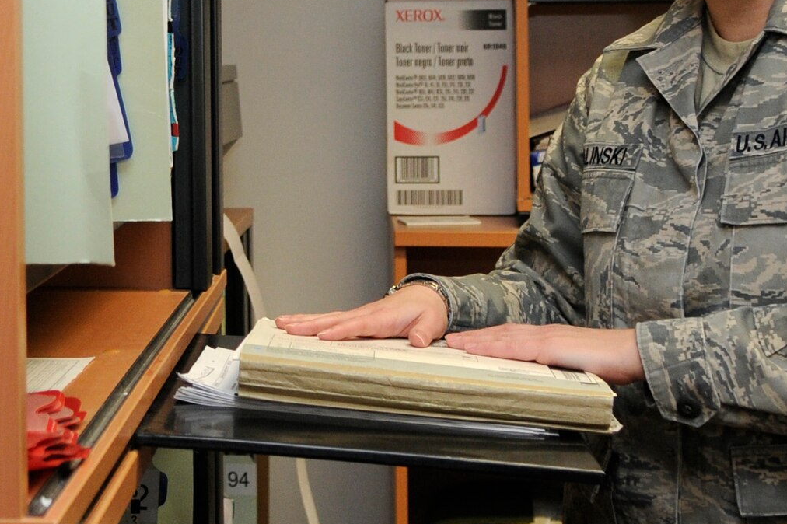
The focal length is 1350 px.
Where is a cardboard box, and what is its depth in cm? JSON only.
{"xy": [451, 86], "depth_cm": 185.0}
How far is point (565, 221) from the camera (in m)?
1.246
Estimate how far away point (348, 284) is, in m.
2.093
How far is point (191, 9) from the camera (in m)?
1.236
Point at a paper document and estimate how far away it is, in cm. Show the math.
Location: (225, 393)
Edge pixels: (182, 377), (549, 436)
Apparent span = √((549 − 182)² + (436 − 377)²) = 372 px
Physical span ≈ 26.2 cm
Depth = focal length × physical span ÷ apparent span = 1350 × 26.2 ÷ 372 = 95.1 cm
